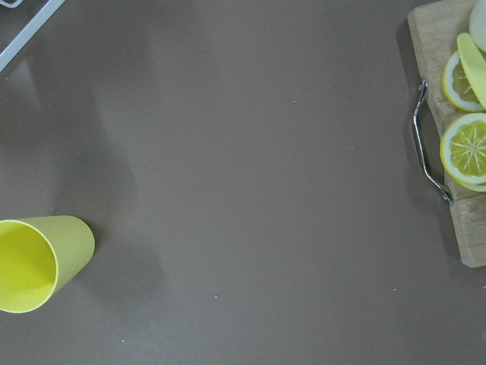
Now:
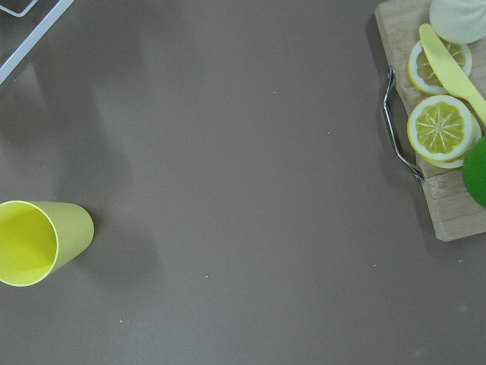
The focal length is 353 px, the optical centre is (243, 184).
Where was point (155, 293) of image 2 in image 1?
[160, 312]
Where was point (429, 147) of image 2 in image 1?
[462, 169]
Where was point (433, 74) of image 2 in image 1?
[469, 88]
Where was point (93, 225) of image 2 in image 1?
[93, 239]
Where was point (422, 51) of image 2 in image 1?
[459, 63]
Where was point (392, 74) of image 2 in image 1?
[424, 87]
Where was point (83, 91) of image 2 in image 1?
[83, 93]
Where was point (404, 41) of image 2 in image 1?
[439, 51]
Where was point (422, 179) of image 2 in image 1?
[451, 201]
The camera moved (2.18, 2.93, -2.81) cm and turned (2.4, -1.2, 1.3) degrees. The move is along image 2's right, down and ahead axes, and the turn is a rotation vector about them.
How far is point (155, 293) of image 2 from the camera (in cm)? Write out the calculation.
Match in image 1: (160, 312)
Lens distortion: small
Without the rotation = (160, 312) rotated by (-2.4, 1.2, -1.3) degrees = (170, 330)
Disparity in y = 330 - 293 = 37 px
Pixels from centre = 330 - 184 = 146 px
Depth = (focal length * move down - pixels from centre * move ahead) / disparity = (353 * 2.93 - 146 * (-2.81)) / 37 = (1034.29 - (-410.26)) / 37 = 1444.55 / 37 = 39.0 cm
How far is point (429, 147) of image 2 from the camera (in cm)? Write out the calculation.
Match in image 1: (462, 169)
Lens distortion: small
Without the rotation = (462, 169) rotated by (-2.4, 1.2, -1.3) degrees = (472, 179)
Disparity in x = 472 - 429 = 43 px
Pixels from centre = 472 - 243 = 229 px
Depth = (focal length * move right - pixels from centre * move ahead) / disparity = (353 * 2.18 - 229 * (-2.81)) / 43 = (769.54 - (-643.49)) / 43 = 1413.03 / 43 = 32.9 cm
